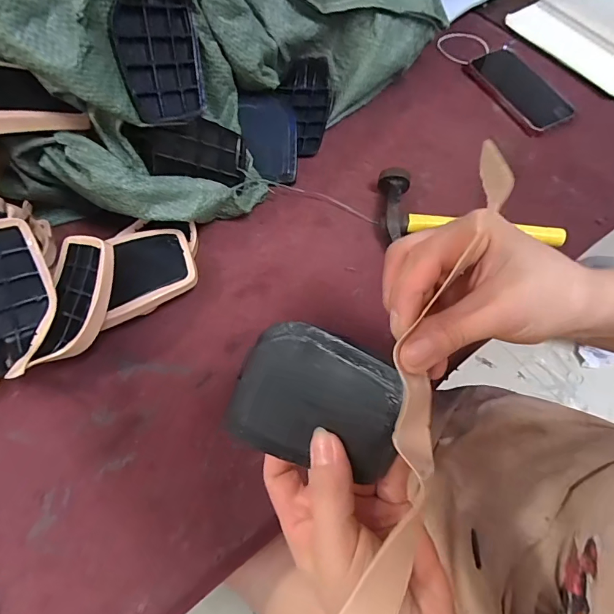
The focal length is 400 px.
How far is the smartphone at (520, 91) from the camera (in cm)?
55.1
